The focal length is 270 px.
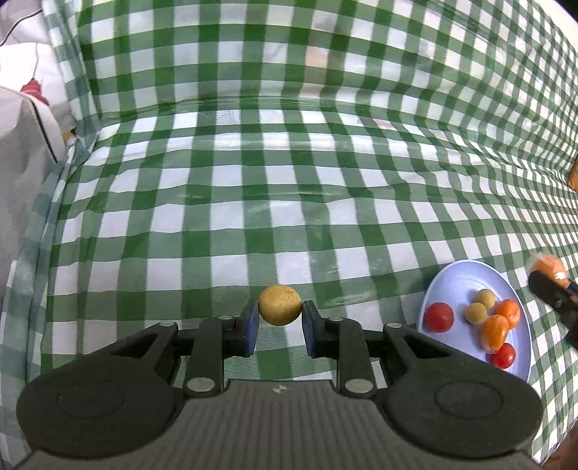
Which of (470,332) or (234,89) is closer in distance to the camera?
(470,332)

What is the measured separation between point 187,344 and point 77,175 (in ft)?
1.020

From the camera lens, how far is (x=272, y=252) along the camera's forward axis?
10.05 inches

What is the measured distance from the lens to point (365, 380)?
0.060m

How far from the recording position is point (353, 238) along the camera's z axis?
0.276m

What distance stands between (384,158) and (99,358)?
1.248 ft

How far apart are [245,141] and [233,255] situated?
0.529 ft

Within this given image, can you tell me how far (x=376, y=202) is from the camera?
302 mm

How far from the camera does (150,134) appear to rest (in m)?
0.314

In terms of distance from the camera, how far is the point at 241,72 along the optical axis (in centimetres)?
31.9

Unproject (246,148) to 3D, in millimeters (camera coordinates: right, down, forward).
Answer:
(-43, -115, 318)

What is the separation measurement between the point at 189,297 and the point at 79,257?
127 millimetres

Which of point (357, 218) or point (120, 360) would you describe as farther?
point (357, 218)

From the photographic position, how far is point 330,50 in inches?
12.23

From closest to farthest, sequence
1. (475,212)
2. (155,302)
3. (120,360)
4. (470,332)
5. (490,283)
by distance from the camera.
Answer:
1. (120,360)
2. (155,302)
3. (470,332)
4. (490,283)
5. (475,212)

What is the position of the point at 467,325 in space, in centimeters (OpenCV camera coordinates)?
(20.8, 9.5, 23.7)

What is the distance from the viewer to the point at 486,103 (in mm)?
374

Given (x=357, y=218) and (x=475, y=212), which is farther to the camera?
(x=475, y=212)

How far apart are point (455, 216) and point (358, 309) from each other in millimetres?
209

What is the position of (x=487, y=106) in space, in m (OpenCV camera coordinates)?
(0.425, -0.277, 0.379)

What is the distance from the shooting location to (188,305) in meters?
0.215

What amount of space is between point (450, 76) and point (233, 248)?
1.529ft

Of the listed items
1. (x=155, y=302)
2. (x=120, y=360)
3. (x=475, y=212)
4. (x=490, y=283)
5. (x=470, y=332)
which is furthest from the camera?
(x=475, y=212)
